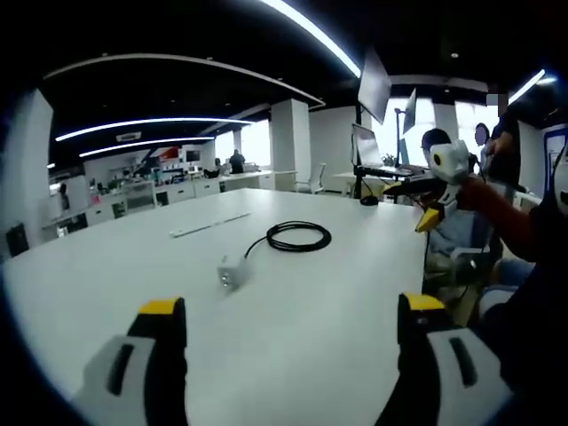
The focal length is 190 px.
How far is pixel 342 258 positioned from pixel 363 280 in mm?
77

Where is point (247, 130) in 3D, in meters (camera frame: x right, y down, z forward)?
(-1.472, -2.944, 6.050)

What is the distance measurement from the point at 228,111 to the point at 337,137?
3.204m

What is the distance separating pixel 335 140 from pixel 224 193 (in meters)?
4.400

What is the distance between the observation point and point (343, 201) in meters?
0.829

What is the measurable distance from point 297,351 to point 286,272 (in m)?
0.159

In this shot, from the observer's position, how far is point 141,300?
206 mm

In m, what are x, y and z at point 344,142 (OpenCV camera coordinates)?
(1.506, -1.919, 4.661)

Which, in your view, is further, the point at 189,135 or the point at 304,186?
the point at 189,135

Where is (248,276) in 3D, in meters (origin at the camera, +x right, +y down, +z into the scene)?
(-0.067, 0.106, 0.300)

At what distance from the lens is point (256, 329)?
187 millimetres

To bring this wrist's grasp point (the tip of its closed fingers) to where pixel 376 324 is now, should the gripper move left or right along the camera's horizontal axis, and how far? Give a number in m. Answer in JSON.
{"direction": "right", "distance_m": 0.108}

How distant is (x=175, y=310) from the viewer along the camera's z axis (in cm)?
7.7

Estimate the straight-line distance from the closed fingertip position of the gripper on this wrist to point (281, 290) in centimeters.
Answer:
15.1

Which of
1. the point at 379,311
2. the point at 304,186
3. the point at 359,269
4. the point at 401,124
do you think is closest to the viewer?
the point at 379,311

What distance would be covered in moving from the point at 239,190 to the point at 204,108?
424.4 centimetres

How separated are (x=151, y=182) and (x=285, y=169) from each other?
3.301 meters

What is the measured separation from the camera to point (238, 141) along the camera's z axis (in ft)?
20.587

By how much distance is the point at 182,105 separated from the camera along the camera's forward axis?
3.432 m

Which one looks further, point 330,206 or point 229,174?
point 229,174

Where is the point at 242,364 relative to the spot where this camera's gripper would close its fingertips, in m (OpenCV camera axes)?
(-0.043, 0.099, 0.013)

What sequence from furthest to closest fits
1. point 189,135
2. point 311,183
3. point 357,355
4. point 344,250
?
point 189,135 > point 311,183 > point 344,250 > point 357,355

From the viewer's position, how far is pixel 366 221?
545 mm

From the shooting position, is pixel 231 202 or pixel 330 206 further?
pixel 231 202

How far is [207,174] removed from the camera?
10.452ft

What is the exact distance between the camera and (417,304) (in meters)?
0.075

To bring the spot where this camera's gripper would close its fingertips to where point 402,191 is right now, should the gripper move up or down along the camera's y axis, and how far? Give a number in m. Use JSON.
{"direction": "up", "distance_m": 0.098}
